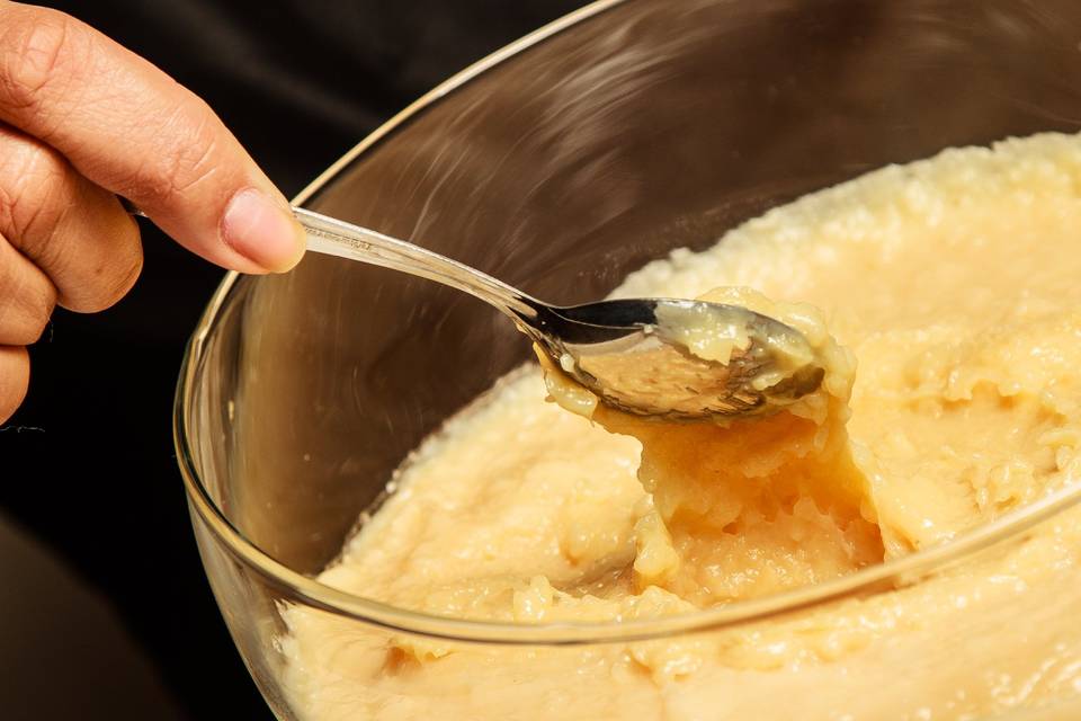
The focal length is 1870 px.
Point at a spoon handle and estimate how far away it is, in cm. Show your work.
Position in the image: (401, 258)
Edges: (121, 201), (536, 302)
Apparent size = sqrt((536 - 121)**2 + (302 - 201)**2) = 427 px
True size ~ 7.2 cm
Depth = focal length * true size / apparent size = 1870 * 7.2 / 427 = 31.5 cm
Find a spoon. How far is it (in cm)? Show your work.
Position in the image: (617, 334)
Edges: (122, 198), (814, 390)
Apparent size = sqrt((814 - 122)**2 + (390 - 198)**2) = 718 px
True size ~ 12.0 cm
Depth = focal length * true size / apparent size = 1870 * 12.0 / 718 = 31.3 cm
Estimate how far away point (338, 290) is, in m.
0.376
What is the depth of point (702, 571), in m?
0.321
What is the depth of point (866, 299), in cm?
40.3
